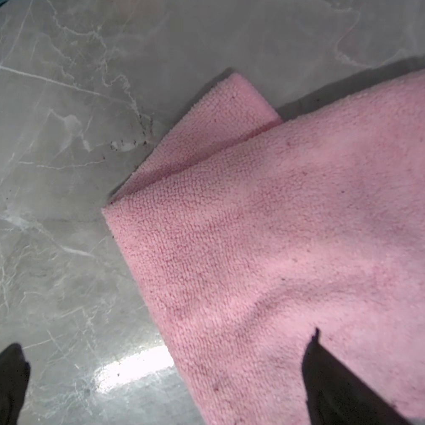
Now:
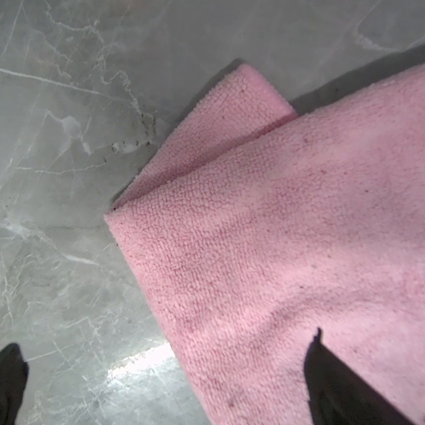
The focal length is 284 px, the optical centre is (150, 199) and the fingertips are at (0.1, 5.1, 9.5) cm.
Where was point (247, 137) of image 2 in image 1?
[236, 140]
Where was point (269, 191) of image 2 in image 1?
[255, 190]
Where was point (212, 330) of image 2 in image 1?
[200, 318]
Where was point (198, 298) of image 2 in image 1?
[188, 288]
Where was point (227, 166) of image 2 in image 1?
[217, 165]
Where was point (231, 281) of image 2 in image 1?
[218, 273]
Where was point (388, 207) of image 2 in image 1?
[362, 206]
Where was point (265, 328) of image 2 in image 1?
[249, 317]
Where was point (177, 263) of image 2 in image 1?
[169, 254]
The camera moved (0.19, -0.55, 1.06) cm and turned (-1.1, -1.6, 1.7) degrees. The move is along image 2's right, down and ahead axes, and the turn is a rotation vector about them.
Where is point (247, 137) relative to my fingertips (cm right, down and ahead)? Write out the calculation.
Same point in image 1: (236, 140)
Lens distortion: small
With the camera's turn undone = (236, 140) rotated by (1.1, 1.6, -1.7) degrees = (243, 131)
Disparity in y = 131 − 137 = -6 px, too small to triangulate
Estimated depth ≈ 13.6 cm
Right of the camera ≈ 4.7 cm
Down from the camera ≈ -2.7 cm
From the fingertips = (right, down, depth) − fingertips = (4.7, -2.7, 13.6) − (0.1, 5.1, 9.5) = (4.6, -7.8, 4.1) cm
Between the fingers? no
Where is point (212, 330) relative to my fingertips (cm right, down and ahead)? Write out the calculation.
Same point in image 1: (200, 318)
Lens distortion: small
With the camera's turn undone = (200, 318) rotated by (1.1, 1.6, -1.7) degrees = (211, 311)
Disparity in y = 311 − 330 = -19 px
Pixels from centre = 311 − 199 = 112 px
Depth = (focal length × move down − pixels from centre × move ahead) ÷ disparity = (284 × (-0.55) − 112 × 1.06) ÷ (-19) = (-156.2 − 118.72) ÷ (-19) = -274.92 ÷ (-19) = 14.5 cm
Right of the camera ≈ 3.2 cm
Down from the camera ≈ 6.3 cm
From the fingertips = (right, down, depth) − fingertips = (3.2, 6.3, 14.5) − (0.1, 5.1, 9.5) = (3.1, 1.2, 5.0) cm
Between the fingers? no
